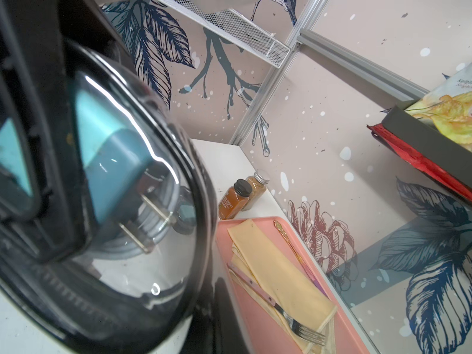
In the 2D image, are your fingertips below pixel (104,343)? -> no
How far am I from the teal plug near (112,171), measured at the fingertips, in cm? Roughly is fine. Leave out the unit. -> 7
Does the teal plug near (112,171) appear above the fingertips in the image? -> yes
